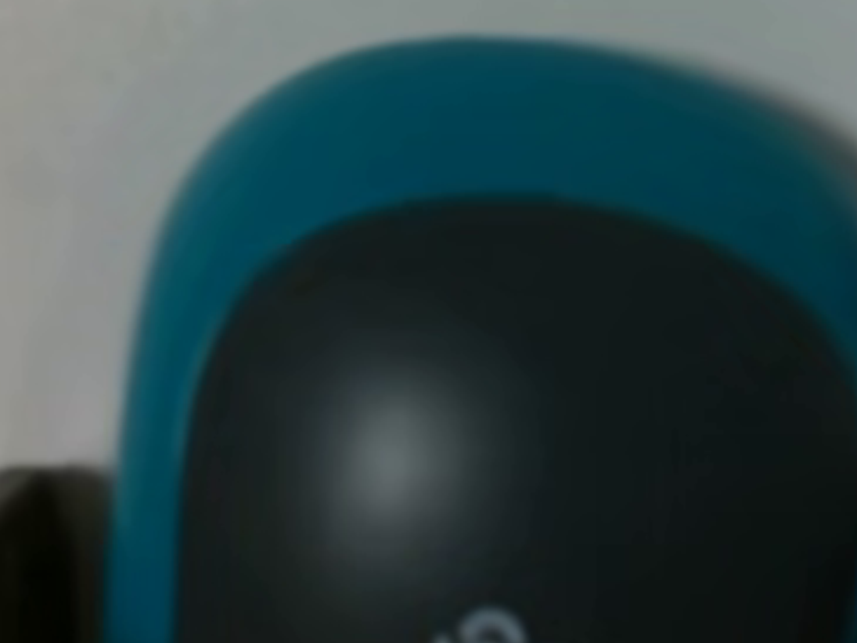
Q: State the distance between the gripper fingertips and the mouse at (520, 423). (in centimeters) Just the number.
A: 4.4
